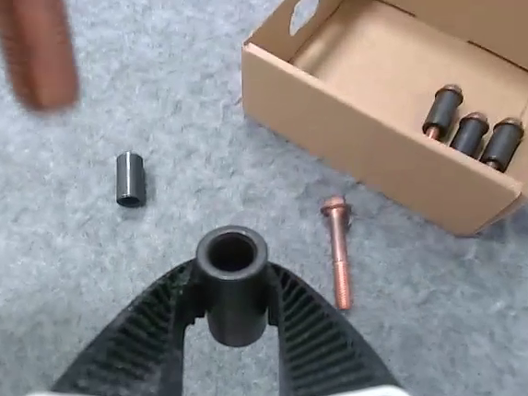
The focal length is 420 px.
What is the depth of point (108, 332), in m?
0.098
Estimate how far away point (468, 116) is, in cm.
29.9
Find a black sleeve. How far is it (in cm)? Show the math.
Position in the image: (233, 281)
Edges: (202, 288), (267, 284)
Size in the image = √((267 − 202)² + (288 − 284)²) = 65 px
True size ≈ 1.9 cm
Distance from the camera = focal length × true size ÷ size in the image = 420 × 1.9 ÷ 65 = 12.3 cm
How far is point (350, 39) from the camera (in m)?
0.350
